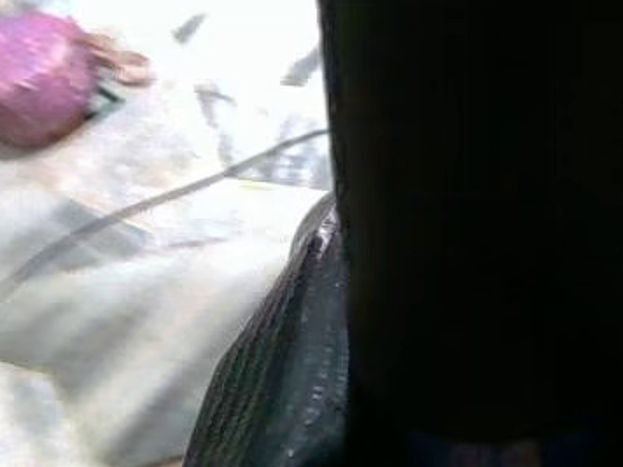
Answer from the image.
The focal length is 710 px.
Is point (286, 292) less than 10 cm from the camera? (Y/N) Y
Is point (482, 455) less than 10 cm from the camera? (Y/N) Y
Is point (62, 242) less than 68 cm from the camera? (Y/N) N
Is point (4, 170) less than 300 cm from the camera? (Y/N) Y
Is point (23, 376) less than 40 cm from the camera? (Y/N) N
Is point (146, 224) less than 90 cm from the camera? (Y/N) N
